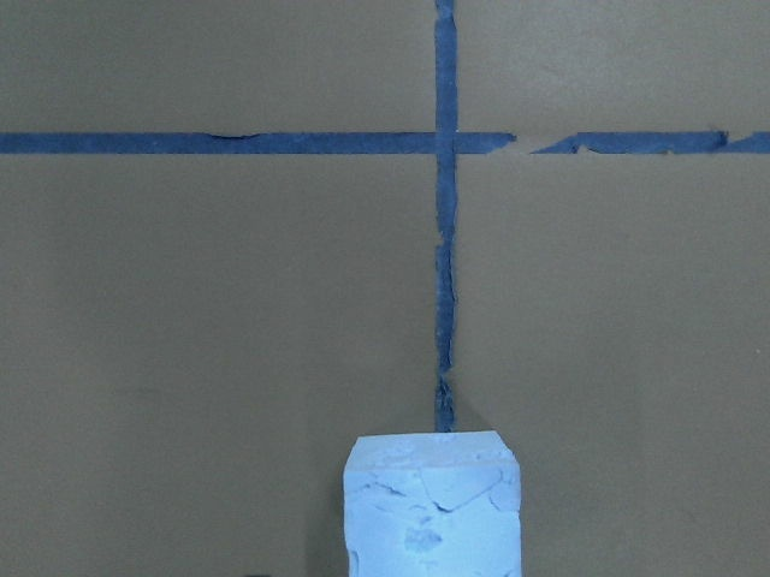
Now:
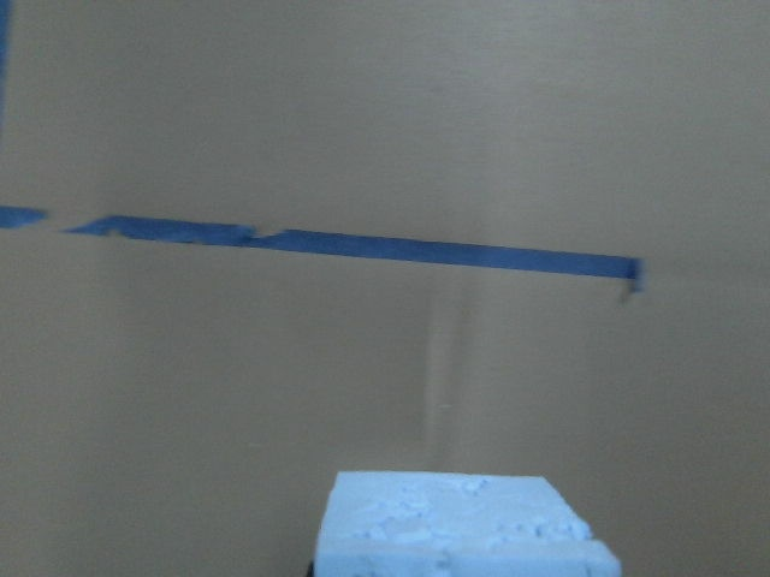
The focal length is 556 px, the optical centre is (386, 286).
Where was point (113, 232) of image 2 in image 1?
[583, 149]
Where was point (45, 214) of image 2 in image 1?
[514, 137]
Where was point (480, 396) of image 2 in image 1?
out of view
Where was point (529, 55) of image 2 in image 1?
out of view
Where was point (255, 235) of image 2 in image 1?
[728, 140]
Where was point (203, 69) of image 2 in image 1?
out of view
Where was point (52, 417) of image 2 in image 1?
[540, 338]
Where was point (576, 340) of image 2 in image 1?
out of view
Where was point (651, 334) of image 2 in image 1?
out of view
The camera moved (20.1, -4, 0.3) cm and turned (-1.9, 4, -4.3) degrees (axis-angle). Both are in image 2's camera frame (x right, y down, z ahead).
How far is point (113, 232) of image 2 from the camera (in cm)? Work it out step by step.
Same point in image 1: (583, 149)
Lens distortion: small
With the camera's turn undone = (583, 149) rotated by (1.9, -4, 4.3) degrees = (552, 146)
Parallax in x = 552 − 113 = 439 px
Pixels from centre = 552 − 386 = 166 px
Depth = (focal length × move right − pixels from centre × move ahead) / parallax = (556 × 20.1 − 166 × 0.3) / 439 = (11175.6 − 49.8) / 439 = 11125.8 / 439 = 25.3 cm
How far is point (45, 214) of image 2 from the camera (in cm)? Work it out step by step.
Same point in image 1: (514, 137)
Lens distortion: small
With the camera's turn undone = (514, 137) rotated by (1.9, -4, 4.3) degrees = (486, 128)
Parallax in x = 486 − 45 = 441 px
Pixels from centre = 486 − 386 = 100 px
Depth = (focal length × move right − pixels from centre × move ahead) / parallax = (556 × 20.1 − 100 × 0.3) / 441 = (11175.6 − 30) / 441 = 11145.6 / 441 = 25.3 cm
